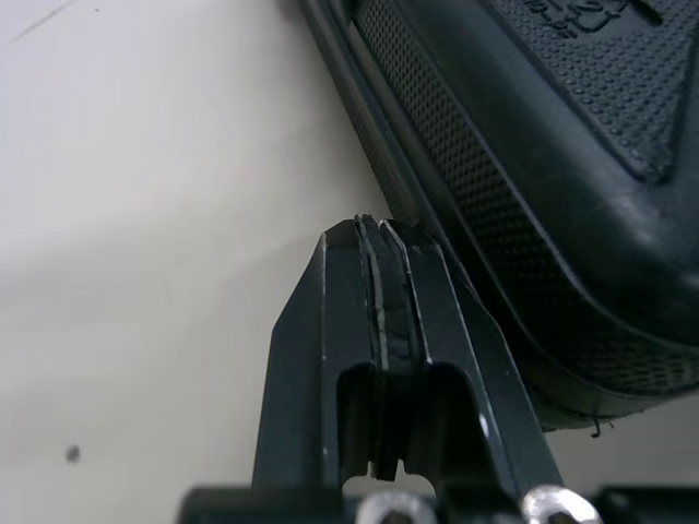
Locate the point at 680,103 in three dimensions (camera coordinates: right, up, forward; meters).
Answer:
(0.054, 0.025, 0.068)

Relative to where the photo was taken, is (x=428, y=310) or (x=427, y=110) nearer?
(x=428, y=310)

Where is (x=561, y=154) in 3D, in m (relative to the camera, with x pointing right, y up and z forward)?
(0.030, 0.015, 0.060)

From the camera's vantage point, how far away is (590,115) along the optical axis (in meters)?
0.063

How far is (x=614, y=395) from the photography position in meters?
0.064

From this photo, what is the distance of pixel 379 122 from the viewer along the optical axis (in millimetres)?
105

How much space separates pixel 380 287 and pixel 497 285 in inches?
0.82

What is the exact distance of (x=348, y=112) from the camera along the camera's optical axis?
0.436ft

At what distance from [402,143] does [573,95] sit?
0.038 metres

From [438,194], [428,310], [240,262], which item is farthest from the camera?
[240,262]

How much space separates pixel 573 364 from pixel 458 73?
0.051 m

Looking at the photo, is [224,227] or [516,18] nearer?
[516,18]

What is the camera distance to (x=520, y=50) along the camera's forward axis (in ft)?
0.229

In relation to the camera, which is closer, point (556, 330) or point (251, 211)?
point (556, 330)

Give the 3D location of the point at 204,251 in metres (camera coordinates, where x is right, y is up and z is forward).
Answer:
(-0.038, 0.002, 0.111)

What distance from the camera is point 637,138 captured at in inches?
2.45

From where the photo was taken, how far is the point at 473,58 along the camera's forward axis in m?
0.072

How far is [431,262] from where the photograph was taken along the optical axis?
0.067m

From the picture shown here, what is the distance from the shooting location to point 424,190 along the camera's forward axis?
8.6 centimetres

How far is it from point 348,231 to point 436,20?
4.3 centimetres

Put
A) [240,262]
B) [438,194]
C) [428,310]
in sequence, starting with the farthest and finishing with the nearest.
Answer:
1. [240,262]
2. [438,194]
3. [428,310]
